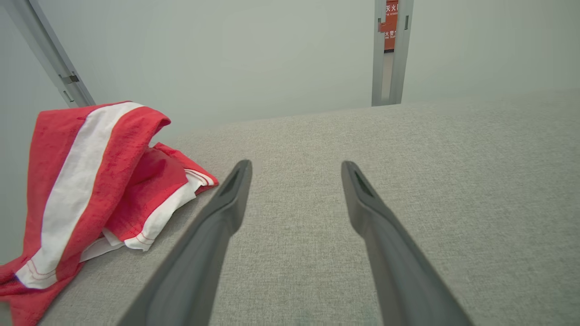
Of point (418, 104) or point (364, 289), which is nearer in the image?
point (364, 289)

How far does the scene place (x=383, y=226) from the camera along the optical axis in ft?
0.234

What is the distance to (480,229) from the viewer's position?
189 mm

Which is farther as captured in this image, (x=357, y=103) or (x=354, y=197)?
(x=357, y=103)

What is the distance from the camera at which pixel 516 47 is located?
0.618m

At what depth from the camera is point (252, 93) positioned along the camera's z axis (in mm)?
729

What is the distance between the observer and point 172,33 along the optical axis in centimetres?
63.9

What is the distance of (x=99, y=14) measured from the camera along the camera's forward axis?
61.1 cm

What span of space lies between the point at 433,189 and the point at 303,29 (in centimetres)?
57.1

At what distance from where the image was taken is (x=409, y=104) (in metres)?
0.428

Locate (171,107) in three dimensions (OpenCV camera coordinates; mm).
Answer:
(-413, -170, 766)

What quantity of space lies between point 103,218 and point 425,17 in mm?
810

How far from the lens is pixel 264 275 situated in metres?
0.191

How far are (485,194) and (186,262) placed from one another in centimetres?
27.4

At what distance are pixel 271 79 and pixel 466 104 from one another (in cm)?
51.2

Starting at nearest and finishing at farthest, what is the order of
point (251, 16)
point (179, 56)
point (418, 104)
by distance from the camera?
point (418, 104)
point (251, 16)
point (179, 56)

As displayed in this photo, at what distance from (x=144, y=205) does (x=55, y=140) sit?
0.344 feet

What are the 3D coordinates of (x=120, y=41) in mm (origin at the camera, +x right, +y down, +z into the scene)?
(-514, -349, 651)

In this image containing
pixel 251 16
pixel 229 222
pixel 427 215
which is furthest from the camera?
pixel 251 16

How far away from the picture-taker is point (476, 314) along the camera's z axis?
0.146 meters

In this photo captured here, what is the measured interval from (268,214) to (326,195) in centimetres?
6.7

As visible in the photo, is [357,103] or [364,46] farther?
[357,103]

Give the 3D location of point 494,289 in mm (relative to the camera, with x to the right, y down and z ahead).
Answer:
(151, 99, 154)
